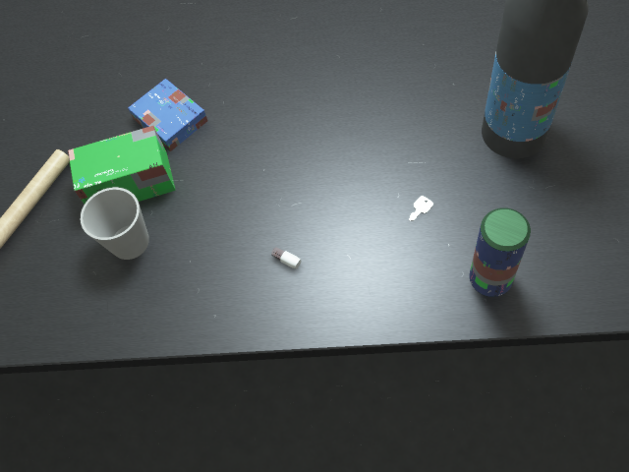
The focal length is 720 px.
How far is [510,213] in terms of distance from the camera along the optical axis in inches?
30.89

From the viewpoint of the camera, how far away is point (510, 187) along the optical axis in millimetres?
953

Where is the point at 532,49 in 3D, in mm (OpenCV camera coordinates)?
(238, -204, 789)

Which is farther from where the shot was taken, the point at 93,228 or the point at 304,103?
the point at 304,103

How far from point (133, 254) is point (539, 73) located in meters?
0.548

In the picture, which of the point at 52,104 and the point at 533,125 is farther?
the point at 52,104

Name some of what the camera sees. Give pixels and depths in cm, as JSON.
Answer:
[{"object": "key", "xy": [421, 207], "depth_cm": 94.7}, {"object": "box", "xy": [123, 165], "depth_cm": 94.5}, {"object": "can", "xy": [498, 251], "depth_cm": 77.3}, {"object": "plug", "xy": [286, 258], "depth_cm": 91.9}]

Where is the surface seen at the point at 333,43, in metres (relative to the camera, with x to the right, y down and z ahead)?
(0.029, -0.292, 1.096)

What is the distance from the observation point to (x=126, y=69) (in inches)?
43.74

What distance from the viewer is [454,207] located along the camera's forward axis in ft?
3.105

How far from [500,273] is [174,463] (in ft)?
2.966

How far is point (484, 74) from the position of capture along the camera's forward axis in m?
1.043

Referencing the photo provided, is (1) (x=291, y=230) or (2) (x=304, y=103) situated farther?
(2) (x=304, y=103)

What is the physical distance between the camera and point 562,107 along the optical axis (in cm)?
100.4

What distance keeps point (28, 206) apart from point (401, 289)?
52.0 cm

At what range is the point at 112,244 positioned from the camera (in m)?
0.898

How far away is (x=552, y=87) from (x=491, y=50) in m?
0.238

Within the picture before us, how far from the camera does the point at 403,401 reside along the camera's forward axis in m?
1.469
